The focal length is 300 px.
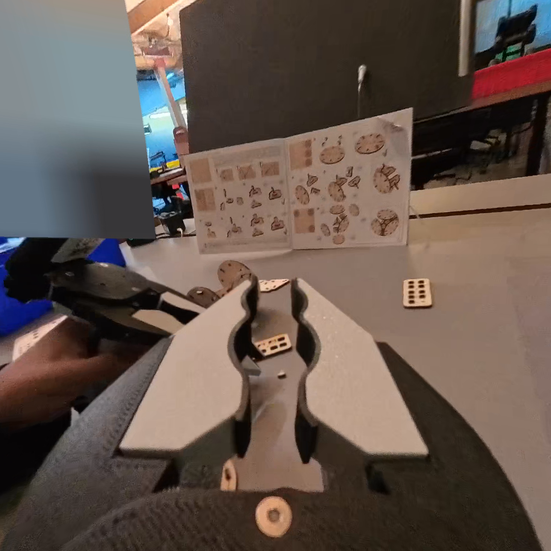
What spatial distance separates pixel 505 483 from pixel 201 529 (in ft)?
0.188

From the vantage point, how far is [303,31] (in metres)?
0.487

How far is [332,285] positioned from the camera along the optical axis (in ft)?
1.227

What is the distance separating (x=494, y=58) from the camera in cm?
172.3

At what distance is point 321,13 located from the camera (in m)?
0.472

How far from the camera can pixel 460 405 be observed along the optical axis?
18.6 centimetres

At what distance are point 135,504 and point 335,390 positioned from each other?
48 millimetres

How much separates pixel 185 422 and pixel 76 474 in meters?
0.022

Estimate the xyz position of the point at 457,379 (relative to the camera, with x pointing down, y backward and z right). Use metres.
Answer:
(0.074, -0.203, 0.127)

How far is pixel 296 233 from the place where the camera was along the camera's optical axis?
50.8 centimetres

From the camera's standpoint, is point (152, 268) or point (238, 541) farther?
point (152, 268)

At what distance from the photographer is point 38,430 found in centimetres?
22.0

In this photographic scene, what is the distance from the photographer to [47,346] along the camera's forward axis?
0.218 metres

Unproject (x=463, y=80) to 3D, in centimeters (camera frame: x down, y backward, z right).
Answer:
(-23.1, -39.4, 22.8)

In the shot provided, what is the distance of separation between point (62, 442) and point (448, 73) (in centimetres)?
51.0

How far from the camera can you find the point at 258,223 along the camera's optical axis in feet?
1.728

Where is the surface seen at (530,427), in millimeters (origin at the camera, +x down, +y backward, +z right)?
(87, -163, 145)

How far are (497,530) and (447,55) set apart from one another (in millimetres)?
498

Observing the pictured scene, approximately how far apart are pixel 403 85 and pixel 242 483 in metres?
0.488
